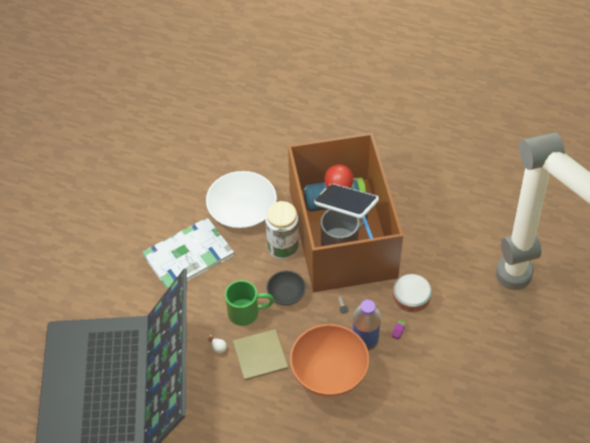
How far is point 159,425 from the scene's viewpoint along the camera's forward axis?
2045 mm

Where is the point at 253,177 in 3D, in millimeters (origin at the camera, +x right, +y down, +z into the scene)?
(-99, -106, 2484)

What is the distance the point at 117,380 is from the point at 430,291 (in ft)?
2.34

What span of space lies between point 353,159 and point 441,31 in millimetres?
594

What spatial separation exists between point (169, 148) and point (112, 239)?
303 millimetres

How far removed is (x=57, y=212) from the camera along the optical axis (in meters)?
2.48

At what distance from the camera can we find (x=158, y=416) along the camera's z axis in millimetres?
2068

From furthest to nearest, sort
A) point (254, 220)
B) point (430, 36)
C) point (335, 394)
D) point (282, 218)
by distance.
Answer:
point (430, 36) → point (254, 220) → point (282, 218) → point (335, 394)

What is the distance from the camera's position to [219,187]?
97.55 inches

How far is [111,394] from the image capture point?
2.18 m

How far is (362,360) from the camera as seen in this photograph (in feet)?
7.19

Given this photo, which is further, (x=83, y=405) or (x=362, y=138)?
(x=362, y=138)

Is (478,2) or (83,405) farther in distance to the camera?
(478,2)

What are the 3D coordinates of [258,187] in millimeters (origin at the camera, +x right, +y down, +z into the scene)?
(-88, -82, 2486)

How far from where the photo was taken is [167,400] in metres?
2.04

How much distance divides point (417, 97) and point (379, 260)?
1.946 ft

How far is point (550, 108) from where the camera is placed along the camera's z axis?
2651 millimetres

